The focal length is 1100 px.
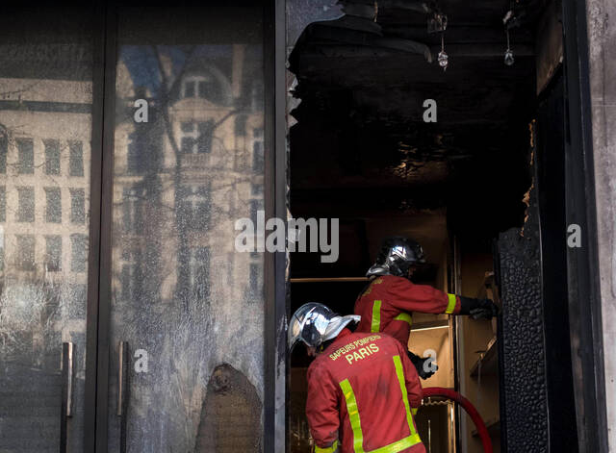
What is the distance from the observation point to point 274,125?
648cm

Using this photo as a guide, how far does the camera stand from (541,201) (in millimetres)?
7204

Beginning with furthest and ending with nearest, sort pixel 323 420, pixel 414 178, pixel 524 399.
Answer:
pixel 414 178 → pixel 524 399 → pixel 323 420

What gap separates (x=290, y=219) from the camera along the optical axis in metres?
6.18

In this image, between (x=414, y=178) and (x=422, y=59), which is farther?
(x=414, y=178)

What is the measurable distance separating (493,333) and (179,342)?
3.08 m

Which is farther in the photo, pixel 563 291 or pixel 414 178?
pixel 414 178

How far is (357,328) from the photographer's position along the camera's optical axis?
7.49 metres

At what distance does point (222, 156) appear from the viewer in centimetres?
683

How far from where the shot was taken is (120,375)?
6.47 metres

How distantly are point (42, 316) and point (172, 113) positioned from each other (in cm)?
149

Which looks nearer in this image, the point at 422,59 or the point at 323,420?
the point at 323,420

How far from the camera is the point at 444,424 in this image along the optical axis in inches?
401

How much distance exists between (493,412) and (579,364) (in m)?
2.76

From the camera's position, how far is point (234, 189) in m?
6.79

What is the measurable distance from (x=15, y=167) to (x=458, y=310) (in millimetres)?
2986

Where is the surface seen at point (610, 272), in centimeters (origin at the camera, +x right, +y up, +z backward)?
(158, -24, -578)

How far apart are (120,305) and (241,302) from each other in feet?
2.38

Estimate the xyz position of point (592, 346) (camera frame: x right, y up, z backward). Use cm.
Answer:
(151, -64, -584)

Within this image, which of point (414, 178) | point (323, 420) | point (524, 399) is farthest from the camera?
point (414, 178)

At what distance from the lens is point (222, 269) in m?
6.67

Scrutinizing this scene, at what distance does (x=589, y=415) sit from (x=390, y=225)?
4.87 metres

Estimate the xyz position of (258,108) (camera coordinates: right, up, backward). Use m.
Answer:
(-0.31, 0.73, -6.89)
